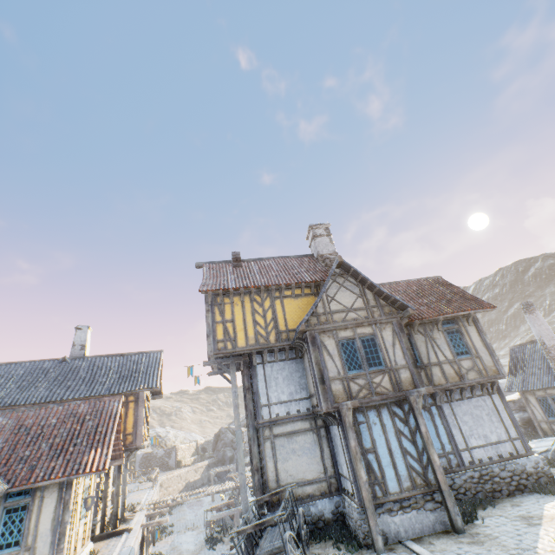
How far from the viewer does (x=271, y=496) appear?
9602 mm

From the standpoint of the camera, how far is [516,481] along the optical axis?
10.8m

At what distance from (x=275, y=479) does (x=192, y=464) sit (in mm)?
39155

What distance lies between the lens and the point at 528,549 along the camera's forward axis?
280 inches

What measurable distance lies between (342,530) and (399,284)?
1165 cm

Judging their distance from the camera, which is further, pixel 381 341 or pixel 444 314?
pixel 444 314

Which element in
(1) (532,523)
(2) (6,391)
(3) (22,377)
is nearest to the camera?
(1) (532,523)

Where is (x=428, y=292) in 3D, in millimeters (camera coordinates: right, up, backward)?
(8239, -826, -15109)

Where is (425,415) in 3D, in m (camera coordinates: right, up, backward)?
(6.33, -5.92, -11.88)

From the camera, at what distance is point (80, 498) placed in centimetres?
1165

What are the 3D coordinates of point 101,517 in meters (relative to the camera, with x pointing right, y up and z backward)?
(-9.40, -12.84, -14.86)

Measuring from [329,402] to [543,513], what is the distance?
23.6ft

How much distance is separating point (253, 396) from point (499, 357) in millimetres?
87539

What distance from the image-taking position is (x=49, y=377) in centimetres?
1734

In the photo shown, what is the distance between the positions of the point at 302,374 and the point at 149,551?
19153 mm

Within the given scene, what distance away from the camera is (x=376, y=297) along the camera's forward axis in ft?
40.7

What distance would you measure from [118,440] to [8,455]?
15.0 ft

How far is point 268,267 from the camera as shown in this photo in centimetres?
1614

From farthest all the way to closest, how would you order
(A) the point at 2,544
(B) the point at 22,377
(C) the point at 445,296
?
(B) the point at 22,377 → (C) the point at 445,296 → (A) the point at 2,544

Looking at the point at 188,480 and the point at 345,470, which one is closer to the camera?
the point at 345,470

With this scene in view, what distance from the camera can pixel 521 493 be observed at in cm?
1054

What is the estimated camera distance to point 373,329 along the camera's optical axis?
11.7 metres

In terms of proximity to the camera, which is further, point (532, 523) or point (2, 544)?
point (2, 544)
